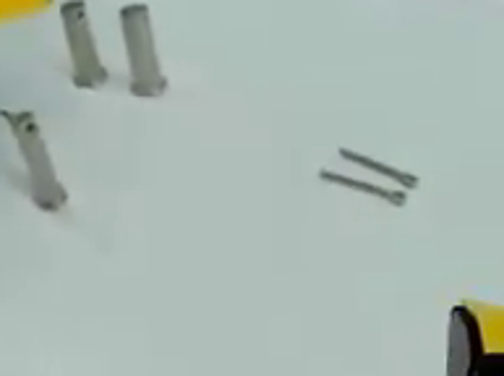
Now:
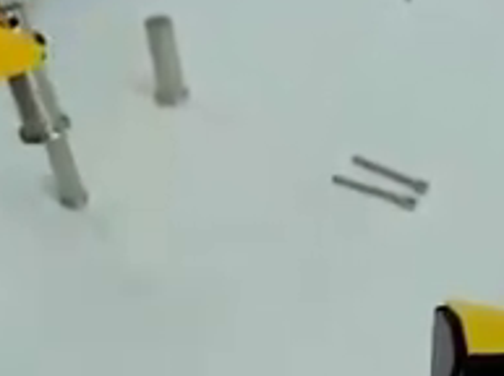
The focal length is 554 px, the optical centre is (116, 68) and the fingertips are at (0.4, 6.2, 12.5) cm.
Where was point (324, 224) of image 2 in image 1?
[311, 220]
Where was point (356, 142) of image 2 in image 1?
[341, 134]
